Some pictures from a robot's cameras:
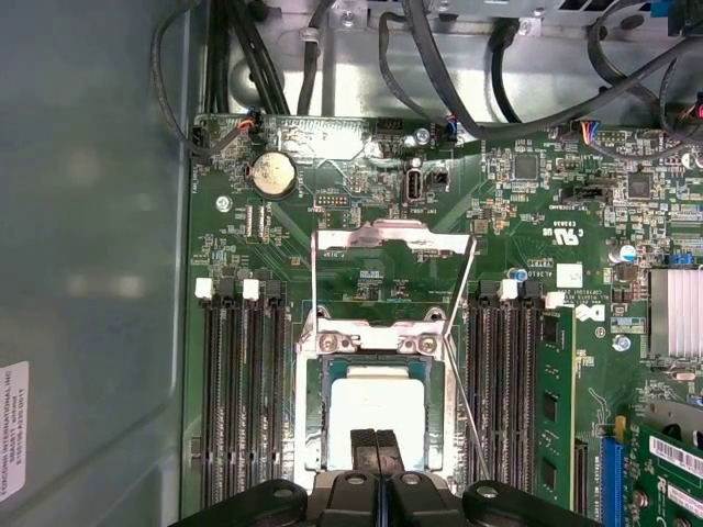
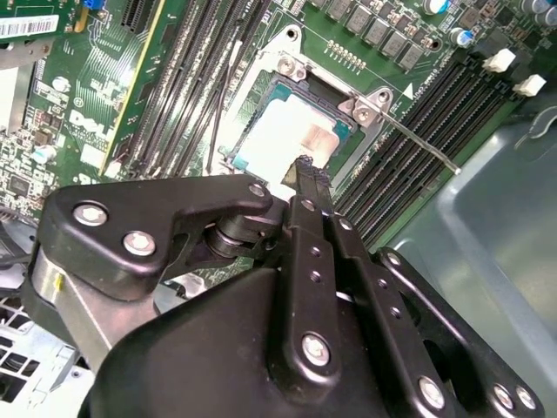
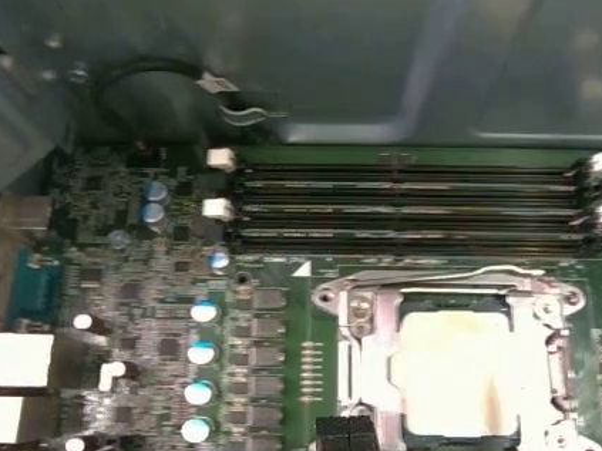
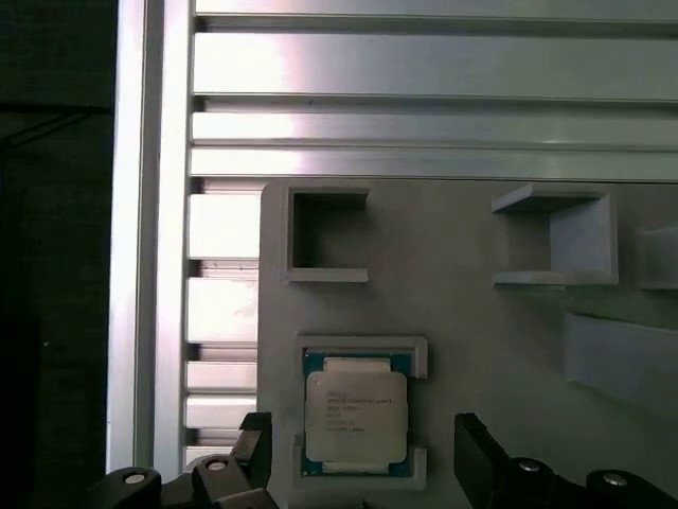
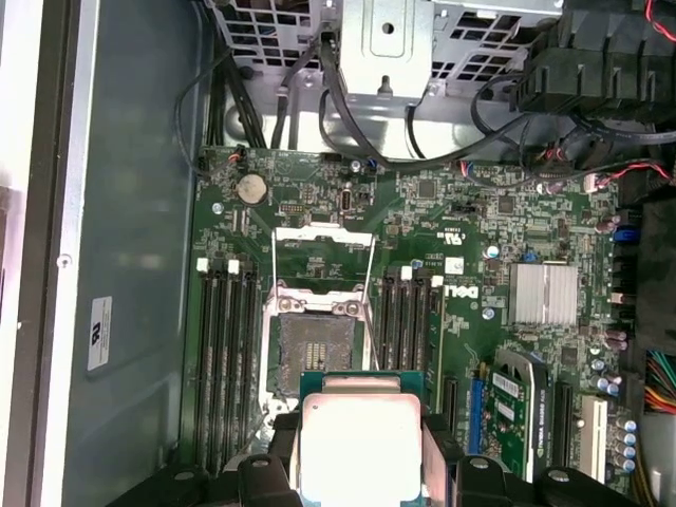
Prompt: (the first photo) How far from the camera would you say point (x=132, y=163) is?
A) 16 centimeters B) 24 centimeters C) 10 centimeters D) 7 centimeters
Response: A

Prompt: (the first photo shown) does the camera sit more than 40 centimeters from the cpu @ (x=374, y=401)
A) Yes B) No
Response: B

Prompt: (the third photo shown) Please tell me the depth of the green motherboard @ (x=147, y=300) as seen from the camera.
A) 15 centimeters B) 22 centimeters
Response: B

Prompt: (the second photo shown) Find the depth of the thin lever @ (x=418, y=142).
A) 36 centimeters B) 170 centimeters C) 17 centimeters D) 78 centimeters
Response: C

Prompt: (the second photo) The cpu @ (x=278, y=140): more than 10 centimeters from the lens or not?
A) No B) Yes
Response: B

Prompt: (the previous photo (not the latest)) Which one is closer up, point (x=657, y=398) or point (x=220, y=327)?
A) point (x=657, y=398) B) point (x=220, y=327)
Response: A

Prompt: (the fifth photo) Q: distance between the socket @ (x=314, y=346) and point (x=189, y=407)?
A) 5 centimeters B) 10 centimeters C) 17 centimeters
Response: B

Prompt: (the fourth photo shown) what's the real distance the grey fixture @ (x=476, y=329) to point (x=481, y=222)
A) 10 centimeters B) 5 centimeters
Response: B

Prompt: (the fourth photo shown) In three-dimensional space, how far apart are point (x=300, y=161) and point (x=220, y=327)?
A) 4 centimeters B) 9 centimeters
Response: B

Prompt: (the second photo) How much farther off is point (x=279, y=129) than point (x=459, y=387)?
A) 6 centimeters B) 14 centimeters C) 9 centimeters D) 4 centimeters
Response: C

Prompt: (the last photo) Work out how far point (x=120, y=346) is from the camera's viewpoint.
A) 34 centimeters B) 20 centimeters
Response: B

